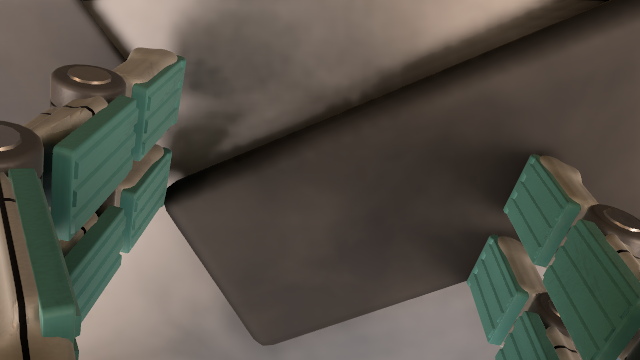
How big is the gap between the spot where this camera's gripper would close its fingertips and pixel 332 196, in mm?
9

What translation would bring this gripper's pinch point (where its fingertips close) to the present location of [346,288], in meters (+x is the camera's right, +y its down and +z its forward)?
(0.004, 0.030, 0.025)

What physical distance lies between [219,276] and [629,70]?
0.431 ft

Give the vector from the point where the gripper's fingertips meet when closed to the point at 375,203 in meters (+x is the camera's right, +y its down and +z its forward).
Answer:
(0.011, 0.002, 0.010)

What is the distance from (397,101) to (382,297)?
6.6 centimetres

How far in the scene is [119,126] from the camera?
0.346 feet

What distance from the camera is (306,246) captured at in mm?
166

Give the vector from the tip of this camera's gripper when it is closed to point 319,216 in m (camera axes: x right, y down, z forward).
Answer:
(-0.005, 0.006, 0.012)

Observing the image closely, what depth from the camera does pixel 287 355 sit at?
0.675ft

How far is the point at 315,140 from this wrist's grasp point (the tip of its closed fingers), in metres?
0.017

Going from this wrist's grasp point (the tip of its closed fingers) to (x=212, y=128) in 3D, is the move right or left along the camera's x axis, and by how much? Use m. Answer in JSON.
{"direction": "left", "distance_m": 0.037}

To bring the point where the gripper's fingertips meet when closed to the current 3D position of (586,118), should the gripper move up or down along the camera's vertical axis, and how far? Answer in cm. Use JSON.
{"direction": "up", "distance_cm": 2.1}

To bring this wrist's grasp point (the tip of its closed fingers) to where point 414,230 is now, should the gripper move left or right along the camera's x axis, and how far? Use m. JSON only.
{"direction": "right", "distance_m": 0.024}

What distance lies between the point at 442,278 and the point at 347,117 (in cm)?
6.2

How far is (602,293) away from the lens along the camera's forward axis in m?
0.107

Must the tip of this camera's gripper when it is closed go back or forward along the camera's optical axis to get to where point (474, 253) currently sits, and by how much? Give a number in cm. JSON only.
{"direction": "forward", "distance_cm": 1.8}

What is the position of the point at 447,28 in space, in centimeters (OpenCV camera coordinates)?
(3.5, -4.2, 14.8)

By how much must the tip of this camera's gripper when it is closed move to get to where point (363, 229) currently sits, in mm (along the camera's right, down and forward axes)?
(8, 10, 14)

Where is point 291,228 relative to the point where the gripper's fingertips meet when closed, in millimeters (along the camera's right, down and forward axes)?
(-14, 10, 14)

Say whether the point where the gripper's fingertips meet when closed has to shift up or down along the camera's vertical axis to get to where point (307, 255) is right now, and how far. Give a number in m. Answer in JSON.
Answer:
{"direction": "down", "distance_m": 0.019}
